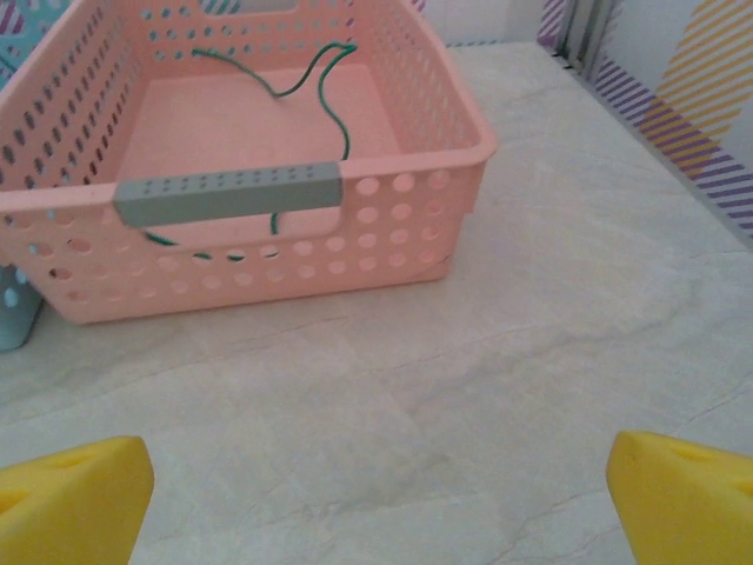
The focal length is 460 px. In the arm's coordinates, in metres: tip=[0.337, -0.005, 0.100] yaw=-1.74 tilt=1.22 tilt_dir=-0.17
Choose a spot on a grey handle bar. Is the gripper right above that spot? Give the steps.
Grey handle bar: pixel (230, 194)
Going straight down, the gripper lands: below the image
Offset right in the image ≈ -0.052 m
Offset up in the image ≈ 0.097 m
Image right, in the arm's axes = (cos(yaw), sin(yaw)) = (cos(-1.74), sin(-1.74)) = (-0.168, -0.986)
Image up, in the arm's axes = (-sin(yaw), cos(yaw)) = (0.986, -0.168)
Move = offset right · image right + offset up · image up = -0.052 · (-0.168, -0.986) + 0.097 · (0.986, -0.168) = (0.104, 0.035) m
New position = tip + move = (0.337, -0.005) + (0.104, 0.035) = (0.441, 0.030) m
Length of the move = √(0.104² + 0.035²) = 0.110 m
Lined up (within 0.02 m)? 0.110 ≥ 0.02, so no
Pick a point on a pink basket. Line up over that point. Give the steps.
Pink basket: pixel (295, 271)
Going straight down, the gripper lands: below the image
Offset right in the image ≈ -0.038 m
Offset up in the image ≈ 0.113 m
Image right, in the arm's axes = (cos(yaw), sin(yaw)) = (cos(-1.74), sin(-1.74)) = (-0.168, -0.986)
Image up, in the arm's axes = (-sin(yaw), cos(yaw)) = (0.986, -0.168)
Move = offset right · image right + offset up · image up = -0.038 · (-0.168, -0.986) + 0.113 · (0.986, -0.168) = (0.118, 0.018) m
New position = tip + move = (0.337, -0.005) + (0.118, 0.018) = (0.455, 0.013) m
Length of the move = √(0.118² + 0.018²) = 0.119 m
Lined up already (within 0.02 m)? 0.119 ≥ 0.02, so no
